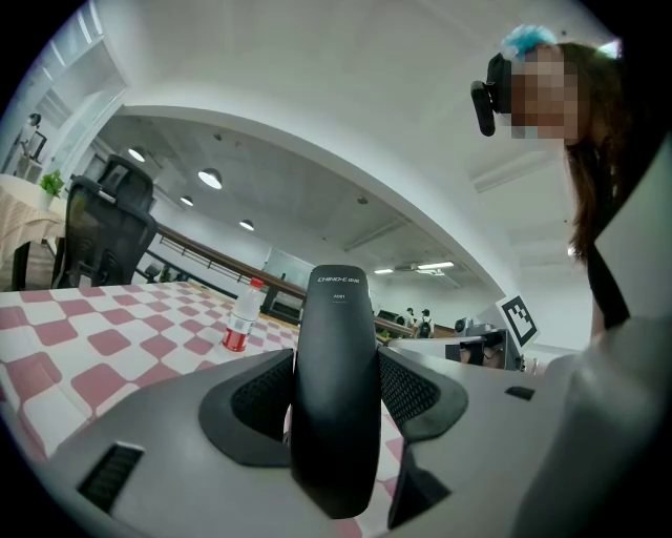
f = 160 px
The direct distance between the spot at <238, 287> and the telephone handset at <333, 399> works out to 21.5 feet.
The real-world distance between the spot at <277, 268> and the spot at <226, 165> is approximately 12.7 feet.
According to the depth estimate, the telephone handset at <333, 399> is 0.3 feet from the camera.
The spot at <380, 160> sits 4.6 feet from the camera.
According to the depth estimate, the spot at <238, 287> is 18.0 feet from the camera.
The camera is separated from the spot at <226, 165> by 10.0 feet.
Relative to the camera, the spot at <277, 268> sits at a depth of 19.5 feet.
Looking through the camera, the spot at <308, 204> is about 13.3 feet away.
